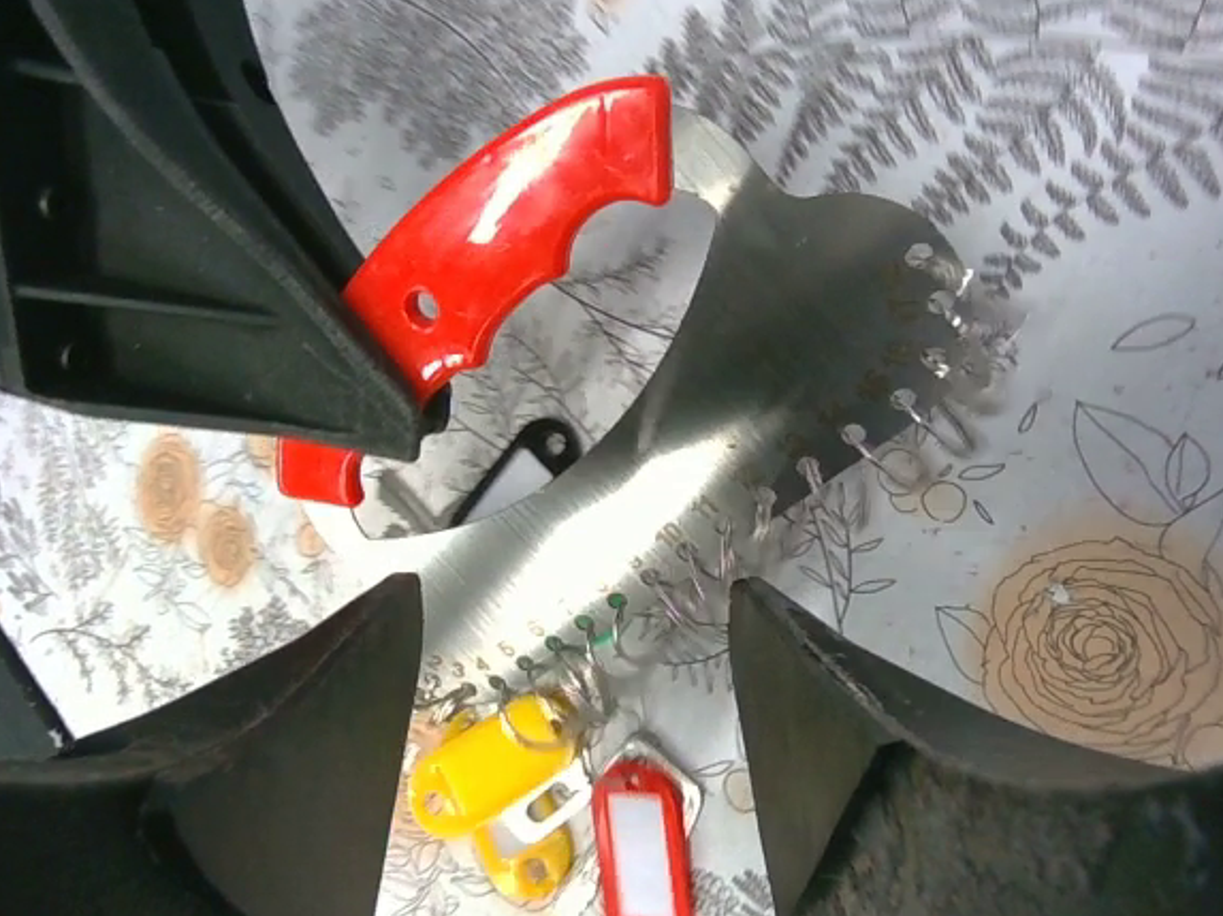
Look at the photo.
**Question:** Tell me how far into the scene the yellow tag near (x=481, y=769) sits, measured from the camera.
**Answer:** 20.4 cm

**Question:** Could a parallel gripper set to 0.9 cm close around the yellow tag near (x=481, y=769)? Answer yes or no.
**Answer:** no

